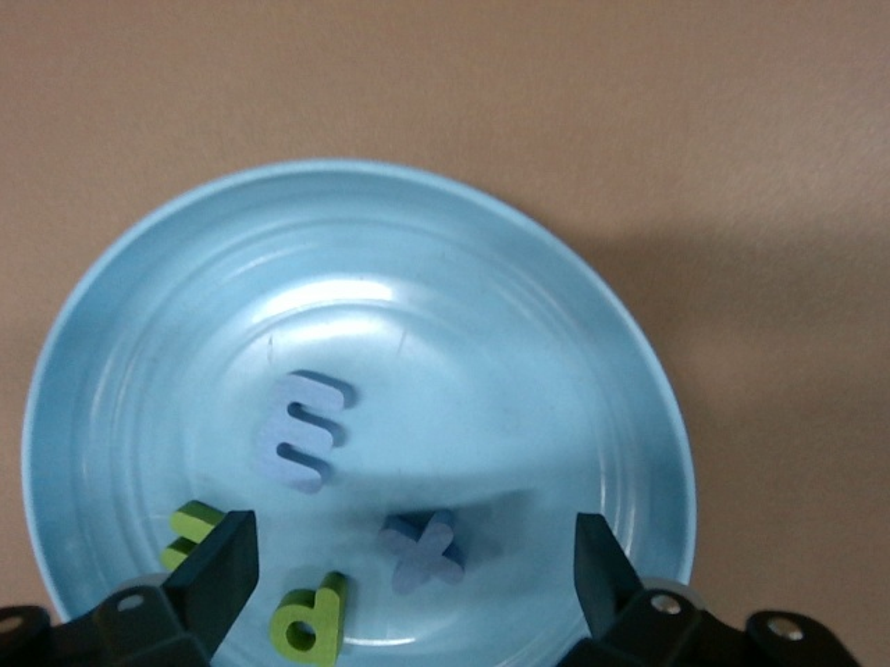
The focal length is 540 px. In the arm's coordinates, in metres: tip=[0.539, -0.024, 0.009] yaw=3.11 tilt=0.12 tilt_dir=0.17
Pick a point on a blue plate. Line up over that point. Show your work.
Blue plate: pixel (459, 321)
Going straight down, the gripper lands at: (417, 537)
Error right in the image ≈ 0.014 m
Error up in the image ≈ 0.066 m
Image right, in the arm's axes = (cos(yaw), sin(yaw)) = (cos(3.11), sin(3.11)) = (-1.000, 0.032)
Image up, in the arm's axes = (-sin(yaw), cos(yaw)) = (-0.032, -1.000)
Move = error right × image right + error up × image up = 0.014 × (-1.000, 0.032) + 0.066 × (-0.032, -1.000) = (-0.016, -0.066) m
New position = tip + move = (0.539, -0.024) + (-0.016, -0.066) = (0.523, -0.090) m
Length of the move = √((-0.016)² + (-0.066)²) = 0.068 m
Lined up to begin with (within 0.02 m)? 0.068 ≥ 0.02, so no
